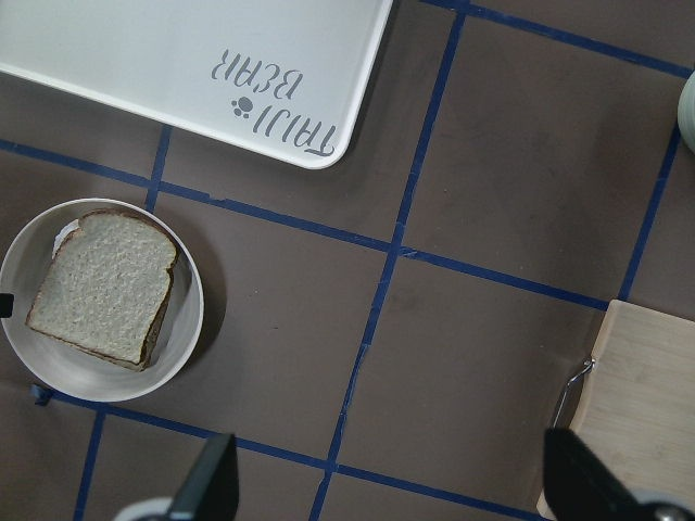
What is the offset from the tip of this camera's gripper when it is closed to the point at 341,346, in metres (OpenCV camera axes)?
(-0.024, 0.032, 0.357)

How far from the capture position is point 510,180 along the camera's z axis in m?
0.50

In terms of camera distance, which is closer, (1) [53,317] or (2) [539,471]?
(1) [53,317]

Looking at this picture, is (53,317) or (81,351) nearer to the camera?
(53,317)

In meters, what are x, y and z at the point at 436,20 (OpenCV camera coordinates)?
(0.078, -0.227, 0.480)

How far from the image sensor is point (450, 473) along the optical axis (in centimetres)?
53.3

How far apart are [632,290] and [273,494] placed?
0.43 m

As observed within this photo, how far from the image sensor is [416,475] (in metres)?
0.53

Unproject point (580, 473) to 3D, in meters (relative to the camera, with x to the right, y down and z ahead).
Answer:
(0.056, 0.053, 0.123)

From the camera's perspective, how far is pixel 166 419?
0.53 meters

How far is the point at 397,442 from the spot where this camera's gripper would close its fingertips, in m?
0.40

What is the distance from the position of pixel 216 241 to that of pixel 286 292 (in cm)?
8.7

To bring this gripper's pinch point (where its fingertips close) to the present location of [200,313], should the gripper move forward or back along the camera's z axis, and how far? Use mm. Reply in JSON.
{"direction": "forward", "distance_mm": 325}

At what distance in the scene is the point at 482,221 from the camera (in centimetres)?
50.3

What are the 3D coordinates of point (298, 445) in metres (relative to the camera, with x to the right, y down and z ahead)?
(-0.059, 0.199, 0.529)

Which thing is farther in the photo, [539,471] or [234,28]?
[539,471]

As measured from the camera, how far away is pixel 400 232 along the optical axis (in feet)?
1.65

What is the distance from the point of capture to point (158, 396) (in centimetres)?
52.4

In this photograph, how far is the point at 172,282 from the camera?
48.9 cm

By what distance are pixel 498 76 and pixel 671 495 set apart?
1.535 feet

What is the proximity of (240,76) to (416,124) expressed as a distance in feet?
0.58

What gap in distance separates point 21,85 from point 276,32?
0.25 m

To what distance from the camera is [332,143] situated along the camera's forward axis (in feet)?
1.61

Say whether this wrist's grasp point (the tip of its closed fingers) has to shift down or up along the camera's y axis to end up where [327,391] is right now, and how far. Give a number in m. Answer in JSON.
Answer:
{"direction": "down", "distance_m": 0.080}

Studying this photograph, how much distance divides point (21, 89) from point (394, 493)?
557 mm
